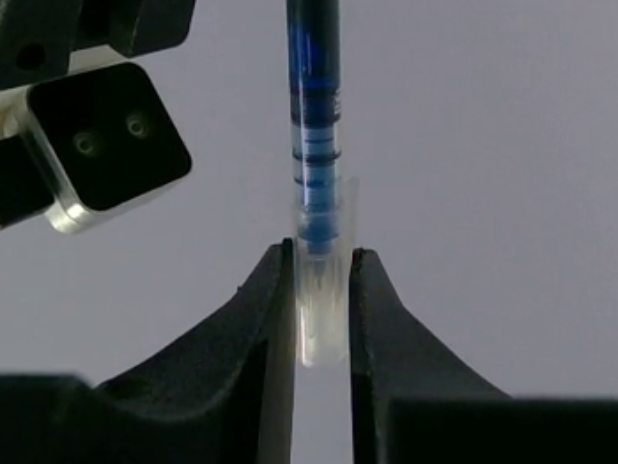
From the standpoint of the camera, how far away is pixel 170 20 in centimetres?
17.8

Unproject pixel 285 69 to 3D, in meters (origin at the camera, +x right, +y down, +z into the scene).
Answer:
(-0.023, -0.166, 0.704)

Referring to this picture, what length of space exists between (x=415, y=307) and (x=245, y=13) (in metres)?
0.350

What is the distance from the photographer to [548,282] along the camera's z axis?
635mm

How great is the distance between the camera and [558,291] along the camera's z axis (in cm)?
63.2

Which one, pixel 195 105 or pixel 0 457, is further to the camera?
pixel 195 105

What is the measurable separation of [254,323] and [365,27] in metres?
0.643

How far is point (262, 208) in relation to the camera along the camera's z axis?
2.276ft

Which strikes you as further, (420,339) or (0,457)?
(420,339)

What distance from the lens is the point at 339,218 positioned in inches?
5.56

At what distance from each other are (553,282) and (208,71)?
1.323ft

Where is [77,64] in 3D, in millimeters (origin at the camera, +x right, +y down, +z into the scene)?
(-66, -48, 200)

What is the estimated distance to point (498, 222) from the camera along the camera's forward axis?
0.650 m

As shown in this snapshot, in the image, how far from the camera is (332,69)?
0.121m

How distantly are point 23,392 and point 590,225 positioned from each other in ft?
2.151

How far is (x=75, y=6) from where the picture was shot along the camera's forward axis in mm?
151

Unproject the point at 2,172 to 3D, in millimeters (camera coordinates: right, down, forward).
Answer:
(-85, -17, 197)

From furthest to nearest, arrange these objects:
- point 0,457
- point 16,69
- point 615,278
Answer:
point 615,278 → point 16,69 → point 0,457

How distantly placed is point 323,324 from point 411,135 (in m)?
0.548

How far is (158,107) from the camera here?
0.219 m

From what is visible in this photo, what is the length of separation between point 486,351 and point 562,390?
0.075 m

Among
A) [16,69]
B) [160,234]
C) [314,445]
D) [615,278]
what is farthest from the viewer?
[160,234]

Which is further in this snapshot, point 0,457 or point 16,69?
point 16,69
